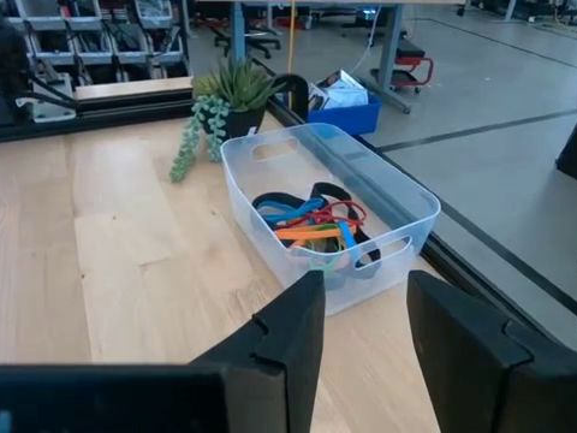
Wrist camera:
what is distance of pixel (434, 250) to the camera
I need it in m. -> Roughly 0.366 meters
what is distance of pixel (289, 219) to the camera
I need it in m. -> Roughly 0.389 meters
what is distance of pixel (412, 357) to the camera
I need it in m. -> Roughly 0.292 meters
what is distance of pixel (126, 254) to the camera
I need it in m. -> Roughly 0.385 meters
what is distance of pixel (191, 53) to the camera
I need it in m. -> Roughly 3.399 meters
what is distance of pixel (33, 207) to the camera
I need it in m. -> Roughly 0.441 meters
